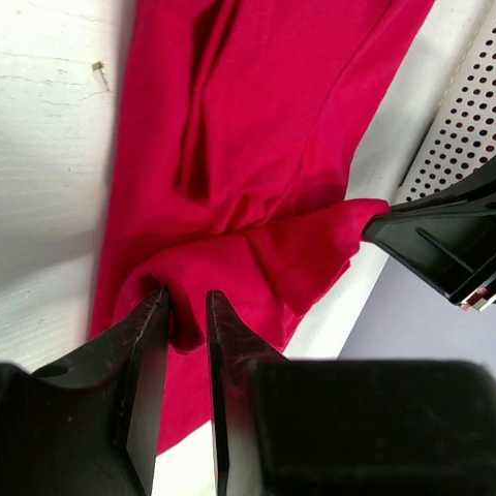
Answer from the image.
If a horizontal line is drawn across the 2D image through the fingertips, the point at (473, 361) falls below it.
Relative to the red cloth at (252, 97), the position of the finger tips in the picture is lower.
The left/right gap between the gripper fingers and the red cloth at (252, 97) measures 2.6 cm to the right.
